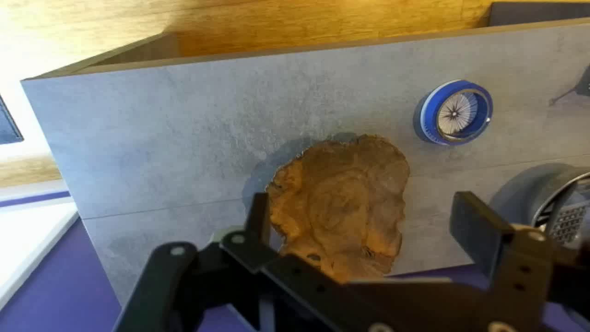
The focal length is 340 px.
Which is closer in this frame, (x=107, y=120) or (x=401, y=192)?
(x=107, y=120)

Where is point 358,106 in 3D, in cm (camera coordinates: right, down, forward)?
(9.3, -9.4, 51.6)

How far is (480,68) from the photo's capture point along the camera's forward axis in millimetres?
511

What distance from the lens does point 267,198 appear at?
0.146 meters

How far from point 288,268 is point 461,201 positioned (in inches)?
3.75

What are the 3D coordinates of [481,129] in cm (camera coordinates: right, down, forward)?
(28.8, -6.0, 52.9)

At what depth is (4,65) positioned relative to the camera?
1137 millimetres

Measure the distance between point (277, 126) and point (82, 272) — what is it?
584 mm

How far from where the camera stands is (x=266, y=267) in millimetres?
93

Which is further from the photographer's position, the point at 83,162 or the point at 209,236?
the point at 209,236

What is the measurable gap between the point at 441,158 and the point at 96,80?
53.9 cm

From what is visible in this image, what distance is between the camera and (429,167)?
578 millimetres

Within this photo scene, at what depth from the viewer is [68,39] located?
112.6cm

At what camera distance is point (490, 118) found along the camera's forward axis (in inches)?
20.60

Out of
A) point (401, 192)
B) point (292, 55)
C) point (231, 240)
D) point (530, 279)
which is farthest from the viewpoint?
point (401, 192)

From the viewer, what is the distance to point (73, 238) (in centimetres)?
86.1

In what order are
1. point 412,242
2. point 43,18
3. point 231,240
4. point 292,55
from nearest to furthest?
1. point 231,240
2. point 292,55
3. point 412,242
4. point 43,18

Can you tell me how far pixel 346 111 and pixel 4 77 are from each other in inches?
49.89

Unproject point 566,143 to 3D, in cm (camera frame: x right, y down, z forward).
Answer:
(46.5, -4.2, 58.5)

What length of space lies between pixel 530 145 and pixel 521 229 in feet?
1.842

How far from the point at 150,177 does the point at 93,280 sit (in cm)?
36.3

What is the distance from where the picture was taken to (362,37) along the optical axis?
1248mm
